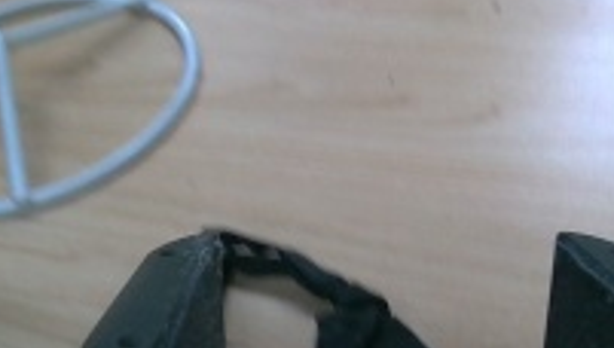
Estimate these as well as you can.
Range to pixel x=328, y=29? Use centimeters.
about 28.6 cm

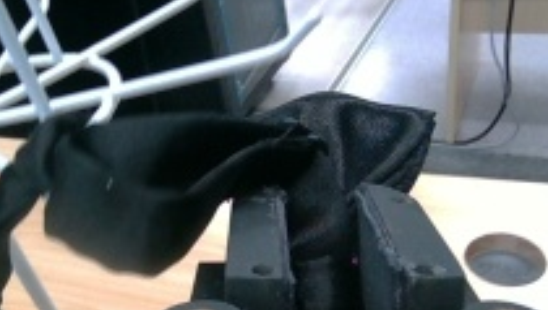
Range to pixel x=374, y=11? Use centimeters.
about 253.4 cm

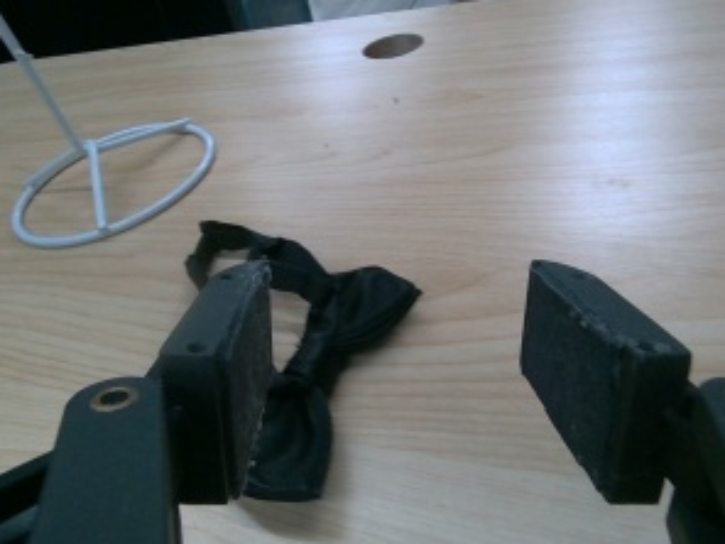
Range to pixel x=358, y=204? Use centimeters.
about 27.6 cm

